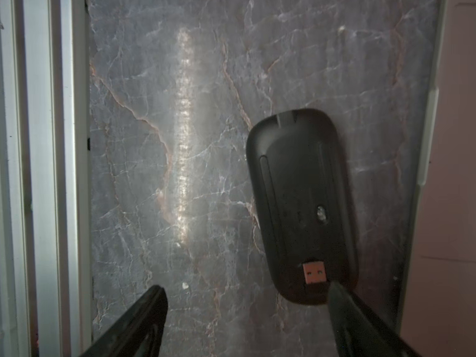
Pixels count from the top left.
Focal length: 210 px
> Find the gripper displacement, left-right and up-down in the camera view, that aligns it with the black mouse at (x=298, y=196). Use a full sentence.
Lining up the fingers on the black mouse at (x=298, y=196) means moving them 30 millimeters to the right and 25 millimeters up.
> Say how far the tool tip is from the wireless mouse receiver at (x=314, y=272). Use a full sentence.
The gap from the gripper tips to the wireless mouse receiver at (x=314, y=272) is around 52 millimeters.
